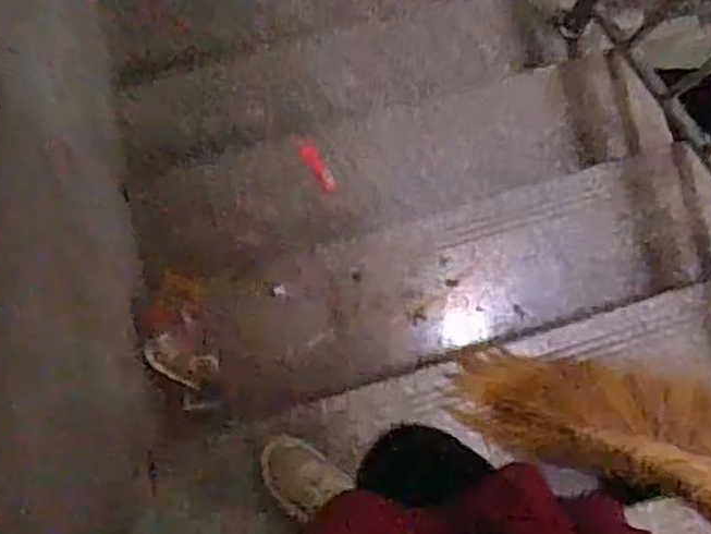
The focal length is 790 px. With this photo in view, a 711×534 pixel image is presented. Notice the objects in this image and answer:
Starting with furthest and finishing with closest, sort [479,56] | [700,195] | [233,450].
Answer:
[479,56] > [700,195] > [233,450]

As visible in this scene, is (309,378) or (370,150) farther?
(370,150)

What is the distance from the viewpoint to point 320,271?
136.8cm

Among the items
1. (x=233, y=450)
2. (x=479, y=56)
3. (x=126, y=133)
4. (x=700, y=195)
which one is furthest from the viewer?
(x=479, y=56)

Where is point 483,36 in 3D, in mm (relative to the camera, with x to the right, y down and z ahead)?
(273, -490, 1663)

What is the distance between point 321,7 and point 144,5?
0.346m

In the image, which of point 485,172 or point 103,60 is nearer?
point 103,60

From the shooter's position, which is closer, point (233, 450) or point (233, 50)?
point (233, 450)

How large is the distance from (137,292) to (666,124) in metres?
0.992

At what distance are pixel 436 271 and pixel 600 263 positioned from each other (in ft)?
0.973

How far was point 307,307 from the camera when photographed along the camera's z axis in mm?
1385

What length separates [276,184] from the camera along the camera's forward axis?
1.576 metres

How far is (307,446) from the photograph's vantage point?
1.180 meters

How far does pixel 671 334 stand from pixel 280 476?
644mm

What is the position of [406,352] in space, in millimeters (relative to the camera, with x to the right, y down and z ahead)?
(90, 150, 1373)

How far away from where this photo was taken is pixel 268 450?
3.864ft

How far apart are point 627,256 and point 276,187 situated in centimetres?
68.7

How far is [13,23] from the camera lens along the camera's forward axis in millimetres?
1242

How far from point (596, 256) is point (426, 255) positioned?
30.5 centimetres

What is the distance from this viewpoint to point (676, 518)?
106.7 centimetres

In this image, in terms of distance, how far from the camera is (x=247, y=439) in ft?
3.882

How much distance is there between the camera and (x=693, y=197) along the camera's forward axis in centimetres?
135.1

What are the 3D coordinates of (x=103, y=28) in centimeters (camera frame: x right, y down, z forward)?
(-43.7, -41.4, 139.0)
